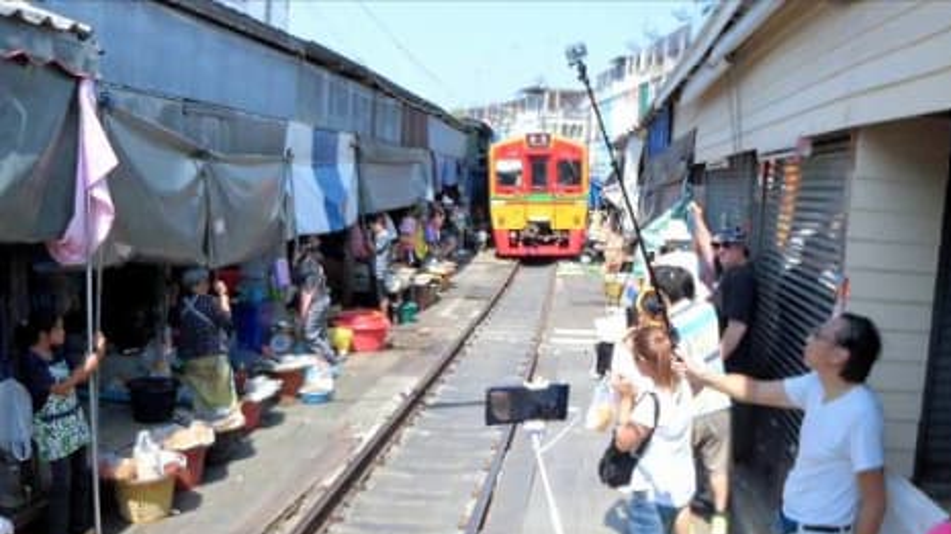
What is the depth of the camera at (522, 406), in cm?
502.7
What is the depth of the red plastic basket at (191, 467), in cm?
828.9
